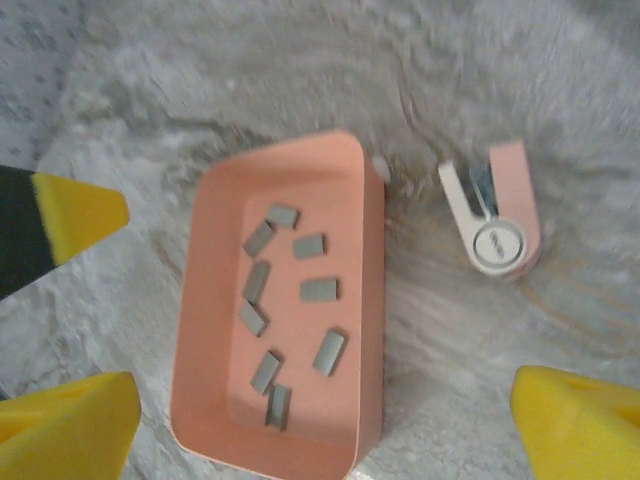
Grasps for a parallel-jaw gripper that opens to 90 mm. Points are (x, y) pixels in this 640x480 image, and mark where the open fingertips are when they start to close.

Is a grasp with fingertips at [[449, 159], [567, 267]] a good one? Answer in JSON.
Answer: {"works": true}

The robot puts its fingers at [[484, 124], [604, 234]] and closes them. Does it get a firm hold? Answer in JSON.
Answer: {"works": false, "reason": "slips"}

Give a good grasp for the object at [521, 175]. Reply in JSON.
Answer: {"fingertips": [[443, 236], [565, 198]]}

